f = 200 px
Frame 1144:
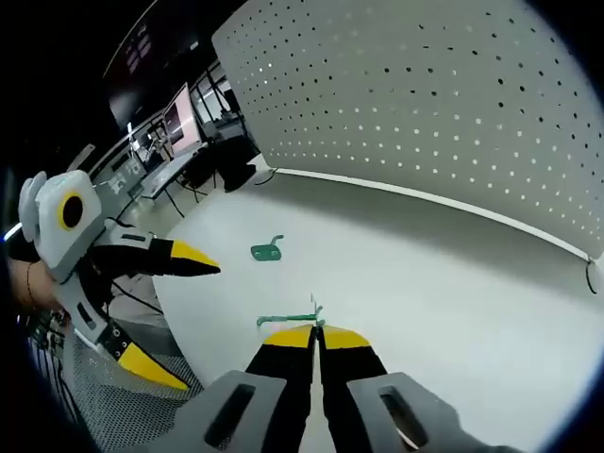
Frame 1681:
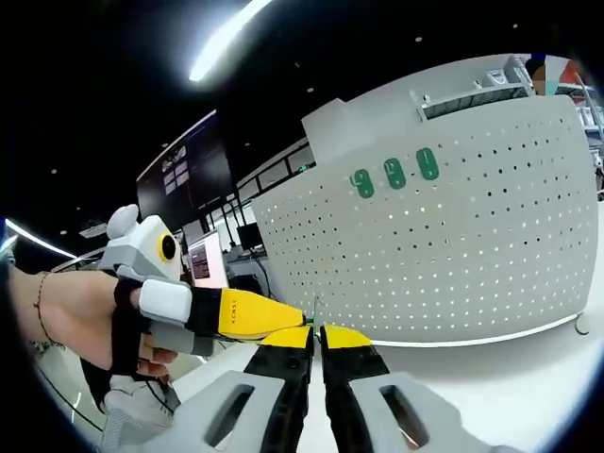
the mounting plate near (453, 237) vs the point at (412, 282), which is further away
the point at (412, 282)
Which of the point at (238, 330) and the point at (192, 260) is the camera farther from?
the point at (192, 260)
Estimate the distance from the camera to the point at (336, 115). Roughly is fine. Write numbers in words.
two hundred sixty-eight centimetres
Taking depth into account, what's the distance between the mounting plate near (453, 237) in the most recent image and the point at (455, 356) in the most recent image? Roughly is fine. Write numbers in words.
twenty-one centimetres
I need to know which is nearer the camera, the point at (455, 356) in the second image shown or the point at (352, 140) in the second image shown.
the point at (455, 356) in the second image shown
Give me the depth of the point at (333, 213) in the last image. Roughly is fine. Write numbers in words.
thirty-four centimetres
